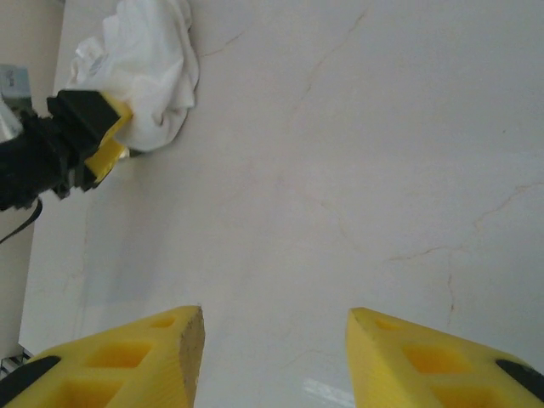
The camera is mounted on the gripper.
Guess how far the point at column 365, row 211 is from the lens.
About 9.1 inches.
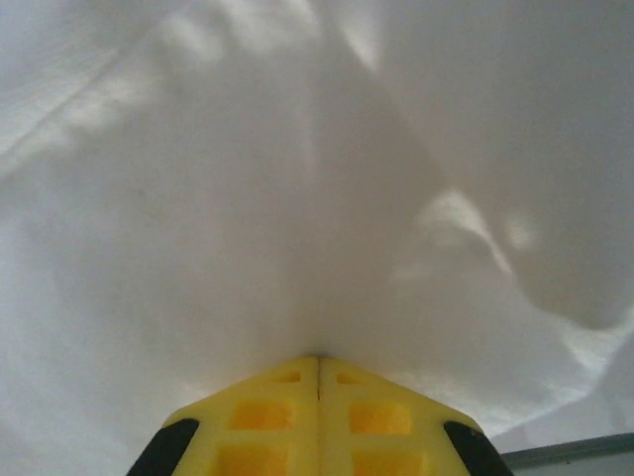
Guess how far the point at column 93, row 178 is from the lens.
About 2.9 inches.
